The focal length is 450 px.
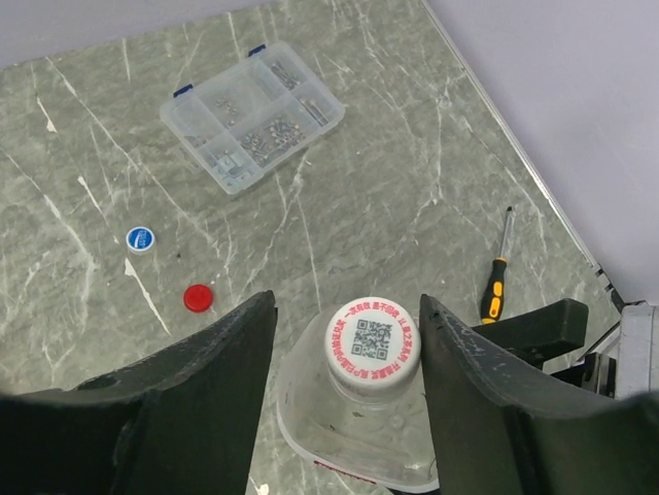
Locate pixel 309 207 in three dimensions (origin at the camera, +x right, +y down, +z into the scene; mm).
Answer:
(-25, -53, 602)

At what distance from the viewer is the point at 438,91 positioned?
0.720m

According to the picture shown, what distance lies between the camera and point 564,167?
0.727 meters

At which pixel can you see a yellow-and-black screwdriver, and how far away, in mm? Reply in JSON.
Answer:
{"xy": [493, 290], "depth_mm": 615}

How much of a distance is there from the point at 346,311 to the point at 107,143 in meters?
0.520

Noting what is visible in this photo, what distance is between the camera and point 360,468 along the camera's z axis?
0.562 feet

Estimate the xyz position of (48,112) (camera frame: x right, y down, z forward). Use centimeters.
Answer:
(-33.0, -15.9, 55.1)

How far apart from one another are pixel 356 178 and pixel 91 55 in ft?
1.223

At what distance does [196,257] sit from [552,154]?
0.599 meters

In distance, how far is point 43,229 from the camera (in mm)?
514

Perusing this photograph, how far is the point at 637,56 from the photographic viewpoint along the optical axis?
55.9 cm

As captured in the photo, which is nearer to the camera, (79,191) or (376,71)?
(79,191)

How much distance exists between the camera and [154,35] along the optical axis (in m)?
0.615

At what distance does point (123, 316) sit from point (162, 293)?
0.152 ft

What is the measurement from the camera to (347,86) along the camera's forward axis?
674 millimetres

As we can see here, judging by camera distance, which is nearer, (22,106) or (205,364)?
(205,364)

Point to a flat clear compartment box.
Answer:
(251,116)

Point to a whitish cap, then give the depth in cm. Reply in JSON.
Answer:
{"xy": [373, 343], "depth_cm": 13.3}

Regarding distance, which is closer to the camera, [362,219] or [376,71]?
[362,219]

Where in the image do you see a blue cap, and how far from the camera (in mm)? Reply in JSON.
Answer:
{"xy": [140, 240], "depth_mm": 526}

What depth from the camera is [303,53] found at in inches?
26.41

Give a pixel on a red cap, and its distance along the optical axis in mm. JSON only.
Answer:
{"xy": [198, 297], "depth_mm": 525}
